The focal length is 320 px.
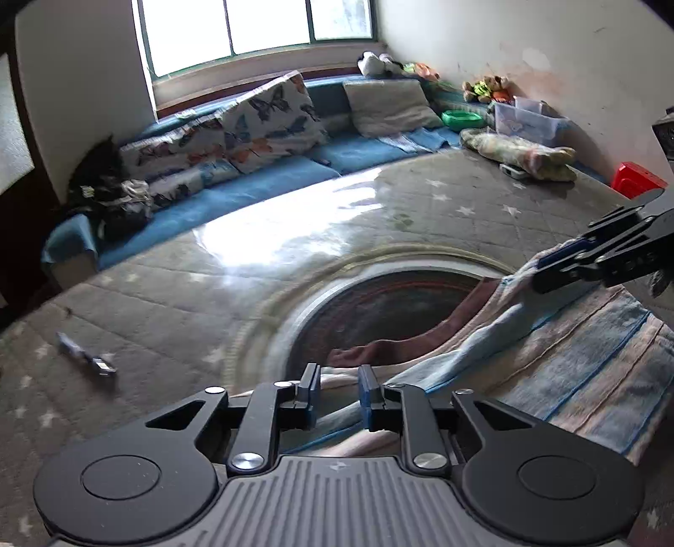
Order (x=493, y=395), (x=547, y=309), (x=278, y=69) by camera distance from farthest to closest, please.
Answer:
(x=278, y=69) > (x=547, y=309) > (x=493, y=395)

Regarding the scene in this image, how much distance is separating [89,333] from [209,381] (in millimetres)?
195

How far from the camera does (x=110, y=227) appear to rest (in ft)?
3.426

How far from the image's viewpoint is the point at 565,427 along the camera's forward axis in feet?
0.534

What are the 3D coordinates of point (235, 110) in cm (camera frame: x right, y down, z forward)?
(-57.0, -100.8, 141.7)

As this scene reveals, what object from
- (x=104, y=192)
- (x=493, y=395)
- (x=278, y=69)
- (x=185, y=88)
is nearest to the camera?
(x=493, y=395)

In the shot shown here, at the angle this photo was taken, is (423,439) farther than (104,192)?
No

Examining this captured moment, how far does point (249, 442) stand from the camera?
6.8cm

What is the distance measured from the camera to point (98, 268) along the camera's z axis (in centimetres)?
94.2

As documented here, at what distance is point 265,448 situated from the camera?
6.6 cm

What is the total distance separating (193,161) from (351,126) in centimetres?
100.7

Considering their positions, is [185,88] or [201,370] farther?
[185,88]

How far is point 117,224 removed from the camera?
1.052m

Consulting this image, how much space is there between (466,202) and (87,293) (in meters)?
0.544

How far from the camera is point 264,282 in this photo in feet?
1.008

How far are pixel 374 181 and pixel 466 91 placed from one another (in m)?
1.912

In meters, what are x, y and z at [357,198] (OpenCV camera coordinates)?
(0.023, -0.135, 0.421)

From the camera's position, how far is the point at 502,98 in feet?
4.956

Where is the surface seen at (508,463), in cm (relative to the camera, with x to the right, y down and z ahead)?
(3.7, 3.7, 5.4)

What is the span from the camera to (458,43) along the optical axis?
161.7 centimetres

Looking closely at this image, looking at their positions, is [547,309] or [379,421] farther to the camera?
[547,309]

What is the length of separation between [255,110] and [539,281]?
1.733 meters

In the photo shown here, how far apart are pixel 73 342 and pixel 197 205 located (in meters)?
1.100
